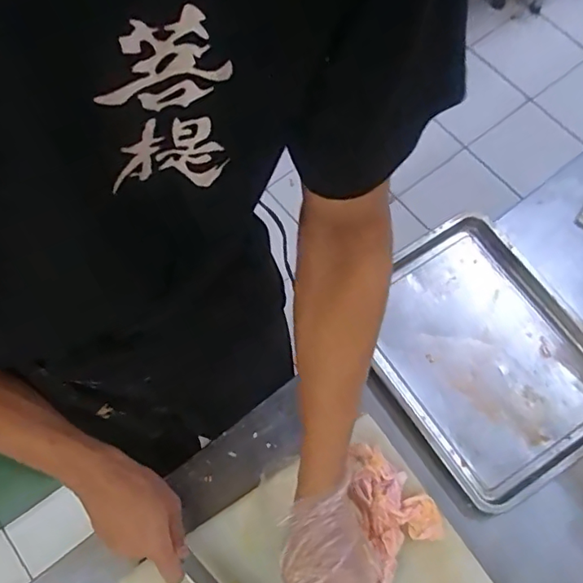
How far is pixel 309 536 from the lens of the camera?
0.442 meters

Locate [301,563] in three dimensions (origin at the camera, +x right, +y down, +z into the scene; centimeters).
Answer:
(0.9, 24.3, 43.6)

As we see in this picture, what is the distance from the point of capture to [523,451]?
1.938ft

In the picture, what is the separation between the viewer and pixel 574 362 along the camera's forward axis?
630 mm

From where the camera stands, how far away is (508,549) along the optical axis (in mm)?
545

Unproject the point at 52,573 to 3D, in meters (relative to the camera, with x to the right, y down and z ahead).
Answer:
(-0.256, 0.304, 0.528)

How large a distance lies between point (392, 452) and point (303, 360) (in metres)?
0.194

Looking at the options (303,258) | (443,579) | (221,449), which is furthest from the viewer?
(221,449)

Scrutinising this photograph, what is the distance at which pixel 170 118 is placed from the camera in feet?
0.893

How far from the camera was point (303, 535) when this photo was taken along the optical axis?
44.4 cm

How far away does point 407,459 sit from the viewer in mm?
591

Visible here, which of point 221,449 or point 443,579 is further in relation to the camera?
point 221,449

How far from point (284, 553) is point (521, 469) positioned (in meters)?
0.306

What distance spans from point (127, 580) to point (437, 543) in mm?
337

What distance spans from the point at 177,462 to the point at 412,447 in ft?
0.910

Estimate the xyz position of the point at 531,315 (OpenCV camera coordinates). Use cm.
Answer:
(30.0, 3.5, 65.9)

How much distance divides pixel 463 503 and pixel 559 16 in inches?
80.68

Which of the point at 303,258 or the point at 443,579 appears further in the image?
the point at 443,579

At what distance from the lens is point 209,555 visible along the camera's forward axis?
524 millimetres

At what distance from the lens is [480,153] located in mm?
1790

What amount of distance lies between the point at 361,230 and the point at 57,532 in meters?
1.277

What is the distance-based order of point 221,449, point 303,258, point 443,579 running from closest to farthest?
point 303,258
point 443,579
point 221,449
